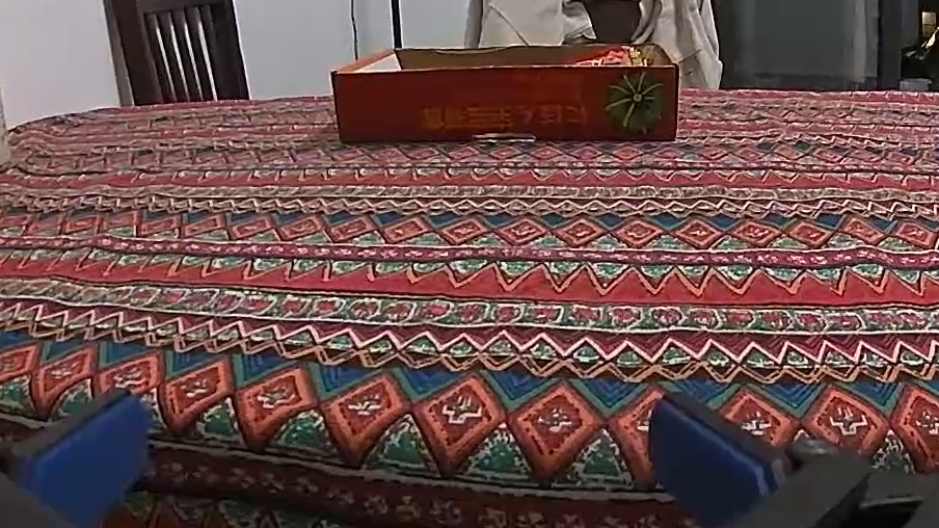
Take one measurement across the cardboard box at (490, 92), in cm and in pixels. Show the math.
Actual size ≈ 32.0 cm
Opposite edges: (333, 94), (677, 91)
Size in pixels = √((677 - 333)² + (94 - 91)²) = 344 px
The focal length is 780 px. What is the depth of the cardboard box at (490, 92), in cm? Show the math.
Depth = focal length · actual size / size in pixels = 780 · 32.0 / 344 = 72.6 cm
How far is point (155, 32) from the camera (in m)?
1.29
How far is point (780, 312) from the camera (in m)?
0.32
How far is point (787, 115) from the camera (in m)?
0.75
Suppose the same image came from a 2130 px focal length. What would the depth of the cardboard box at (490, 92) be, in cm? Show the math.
Depth = focal length · actual size / size in pixels = 2130 · 32.0 / 344 = 198.1 cm
